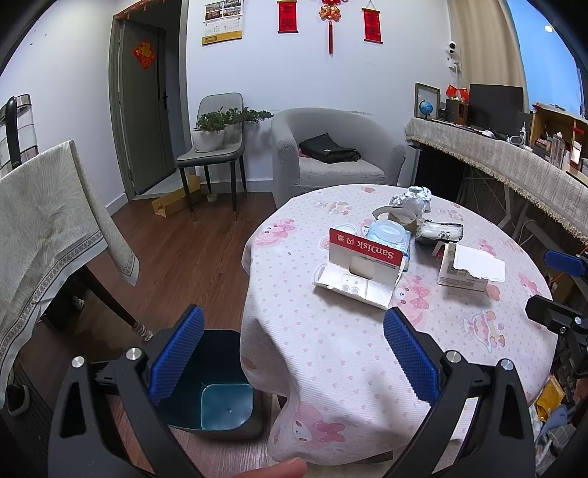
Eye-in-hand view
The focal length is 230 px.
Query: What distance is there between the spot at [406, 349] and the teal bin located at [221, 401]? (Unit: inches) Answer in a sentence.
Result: The real-world distance between the spot at [406, 349] and the teal bin located at [221, 401] is approximately 26.0 in.
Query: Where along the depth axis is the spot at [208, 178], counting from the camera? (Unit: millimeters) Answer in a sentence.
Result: Measured from the camera, the spot at [208, 178] is 1650 mm away.
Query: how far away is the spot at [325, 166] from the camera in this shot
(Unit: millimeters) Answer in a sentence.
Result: Measured from the camera, the spot at [325, 166] is 1136 mm away.
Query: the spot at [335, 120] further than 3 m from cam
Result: no
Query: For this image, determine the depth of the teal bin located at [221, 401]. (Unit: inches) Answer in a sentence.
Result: The distance between the lens and the teal bin located at [221, 401] is 20.6 in.
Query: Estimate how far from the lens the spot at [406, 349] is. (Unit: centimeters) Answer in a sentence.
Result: The distance between the lens and the spot at [406, 349] is 8.2 cm.
